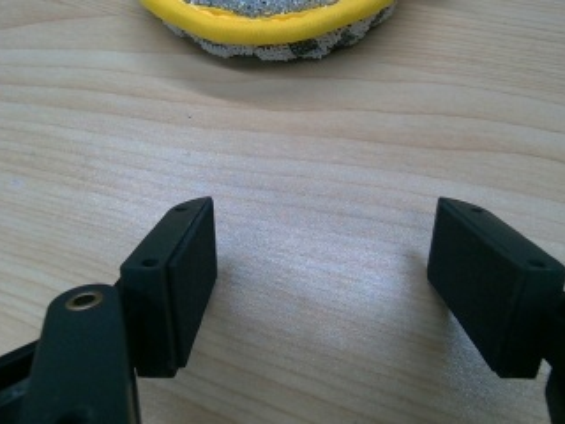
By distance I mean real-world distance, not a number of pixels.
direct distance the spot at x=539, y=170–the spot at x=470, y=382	2.9 in
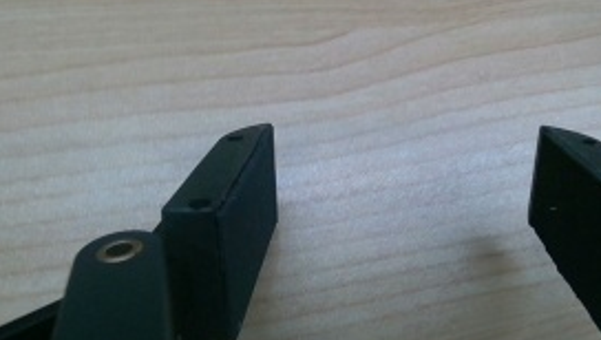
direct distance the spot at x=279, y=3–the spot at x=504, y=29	2.8 in
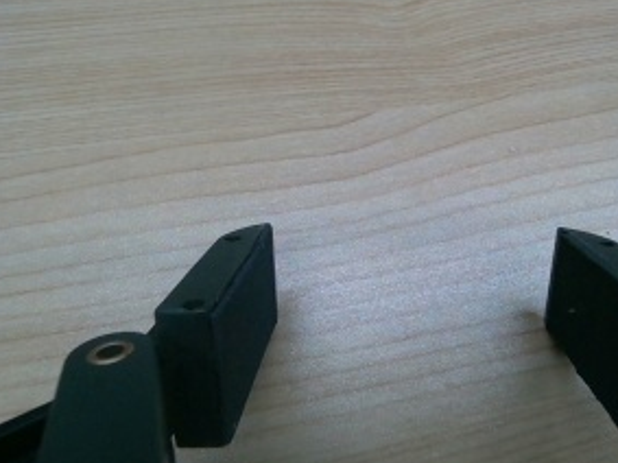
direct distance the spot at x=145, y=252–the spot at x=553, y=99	4.9 in
